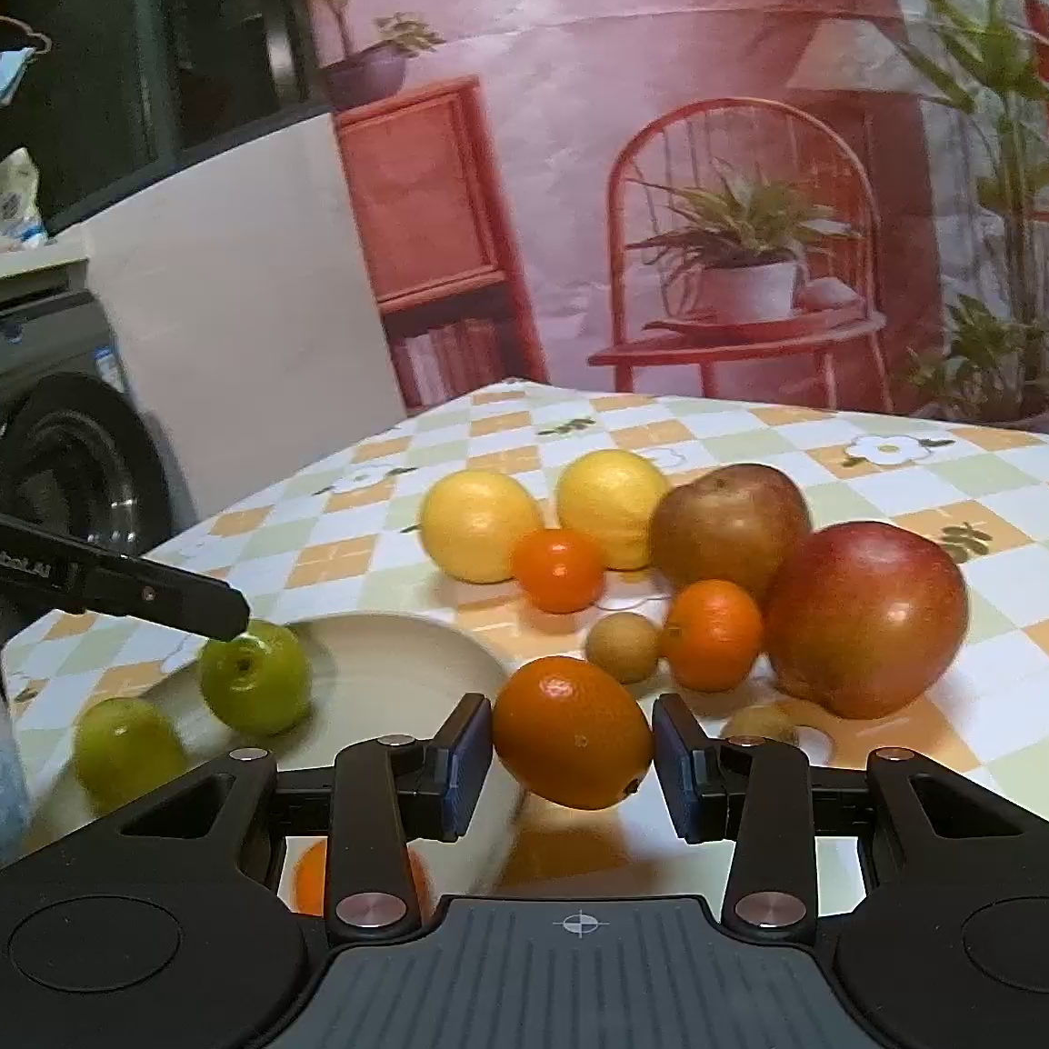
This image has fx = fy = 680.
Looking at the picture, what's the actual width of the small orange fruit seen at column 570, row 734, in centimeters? 3.6 cm
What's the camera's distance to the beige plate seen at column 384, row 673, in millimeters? 261 mm
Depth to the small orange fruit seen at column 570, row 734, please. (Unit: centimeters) 13.6 cm
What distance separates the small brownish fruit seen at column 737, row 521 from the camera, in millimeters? 239 mm
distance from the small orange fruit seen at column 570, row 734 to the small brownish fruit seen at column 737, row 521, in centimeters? 12.9 cm
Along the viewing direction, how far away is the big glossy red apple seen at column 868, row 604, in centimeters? 18.0 cm
